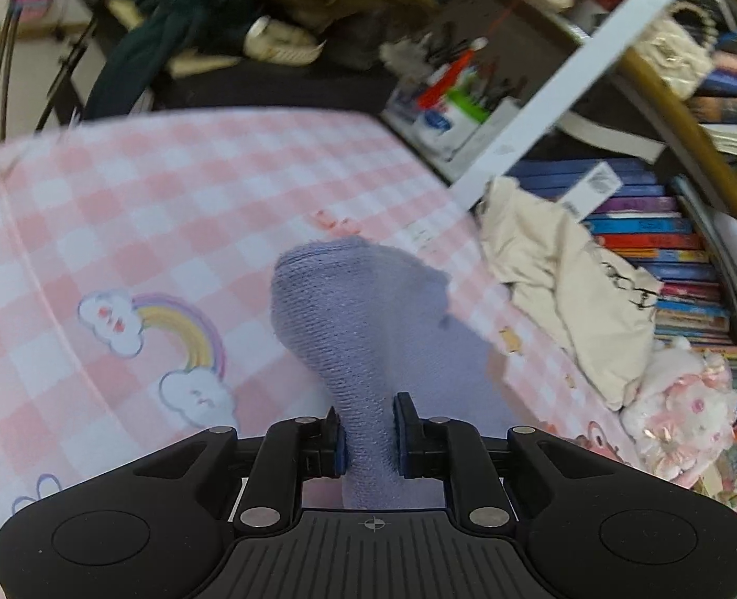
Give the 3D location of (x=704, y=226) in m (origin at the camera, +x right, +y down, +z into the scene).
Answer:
(0.464, -0.105, 0.385)

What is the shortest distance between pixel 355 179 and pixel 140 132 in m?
0.22

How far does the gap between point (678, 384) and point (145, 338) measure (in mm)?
569

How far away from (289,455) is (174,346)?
5.15 inches

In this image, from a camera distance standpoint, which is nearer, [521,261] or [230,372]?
[230,372]

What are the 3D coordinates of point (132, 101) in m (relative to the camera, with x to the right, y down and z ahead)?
(-0.242, -0.203, 0.309)

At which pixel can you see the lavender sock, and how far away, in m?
[344, 314], 0.133 m

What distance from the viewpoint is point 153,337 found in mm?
178

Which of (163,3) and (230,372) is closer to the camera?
(230,372)

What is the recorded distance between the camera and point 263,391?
198mm

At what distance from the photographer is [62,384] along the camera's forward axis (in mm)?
135

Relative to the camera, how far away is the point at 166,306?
193 mm

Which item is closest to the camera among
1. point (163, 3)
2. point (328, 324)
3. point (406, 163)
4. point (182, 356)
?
point (328, 324)

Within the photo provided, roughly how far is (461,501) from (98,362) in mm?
171

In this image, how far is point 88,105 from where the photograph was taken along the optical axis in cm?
31.9

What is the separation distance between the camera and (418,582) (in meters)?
0.04

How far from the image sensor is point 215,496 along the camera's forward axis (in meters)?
0.07

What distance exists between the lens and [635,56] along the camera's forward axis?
332 millimetres
